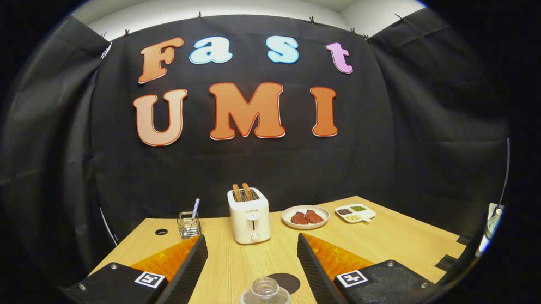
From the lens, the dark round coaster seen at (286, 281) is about 30.2 centimetres away.
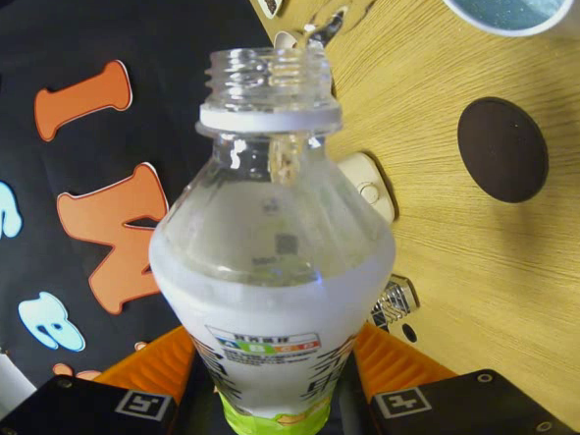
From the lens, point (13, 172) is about 61.3 centimetres away.
